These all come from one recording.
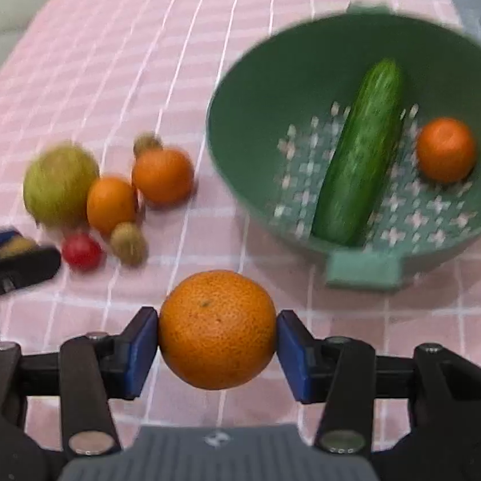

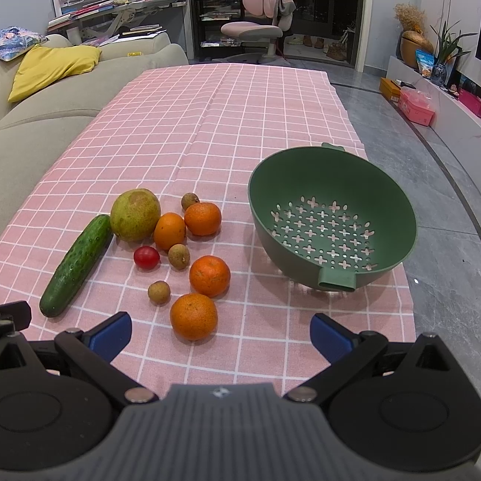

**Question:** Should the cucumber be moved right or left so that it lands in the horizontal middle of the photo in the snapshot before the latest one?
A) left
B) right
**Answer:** A

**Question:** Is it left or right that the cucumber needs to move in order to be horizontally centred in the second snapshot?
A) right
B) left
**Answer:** A

